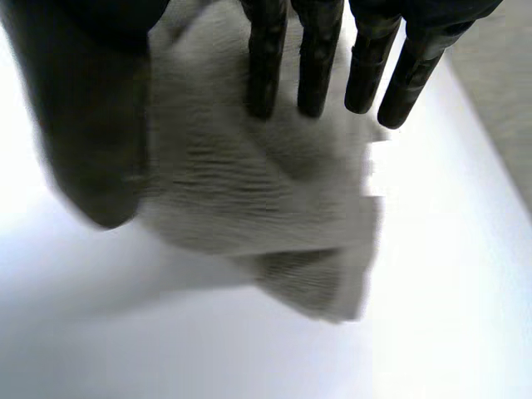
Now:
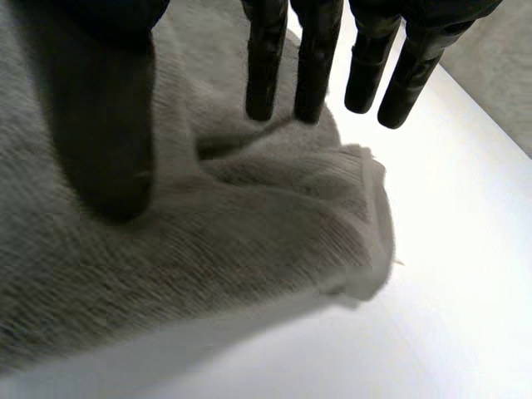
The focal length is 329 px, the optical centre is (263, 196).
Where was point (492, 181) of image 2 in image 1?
[513, 289]
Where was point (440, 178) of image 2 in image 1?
[464, 280]
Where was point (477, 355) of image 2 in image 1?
out of view
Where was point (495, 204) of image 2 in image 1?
[510, 315]
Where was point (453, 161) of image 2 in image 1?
[481, 262]
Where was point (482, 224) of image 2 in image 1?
[493, 336]
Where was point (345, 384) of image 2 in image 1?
out of view
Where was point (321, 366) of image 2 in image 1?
out of view
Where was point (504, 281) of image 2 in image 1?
out of view
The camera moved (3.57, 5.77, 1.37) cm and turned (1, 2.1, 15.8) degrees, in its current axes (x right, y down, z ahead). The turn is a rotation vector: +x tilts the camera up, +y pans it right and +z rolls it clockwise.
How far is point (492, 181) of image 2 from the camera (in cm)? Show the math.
In image 1: (513, 289)
Lens distortion: small
With the camera's turn undone = (513, 289) rotated by (-1, -2.1, -15.8) degrees = (511, 224)
Parallax in y = 224 - 181 = 43 px
Pixels from centre = 224 - 196 = 28 px
Depth = (focal length * move down - pixels from centre * move ahead) / parallax = (329 * 5.77 - 28 * 1.37) / 43 = (1898.33 - 38.36) / 43 = 1859.97 / 43 = 43.3 cm
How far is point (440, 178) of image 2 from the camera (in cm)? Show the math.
In image 1: (464, 280)
Lens distortion: small
With the camera's turn undone = (464, 280) rotated by (-1, -2.1, -15.8) degrees = (464, 229)
Parallax in y = 229 - 178 = 51 px
Pixels from centre = 229 - 196 = 33 px
Depth = (focal length * move down - pixels from centre * move ahead) / parallax = (329 * 5.77 - 33 * 1.37) / 51 = (1898.33 - 45.21) / 51 = 1853.12 / 51 = 36.3 cm
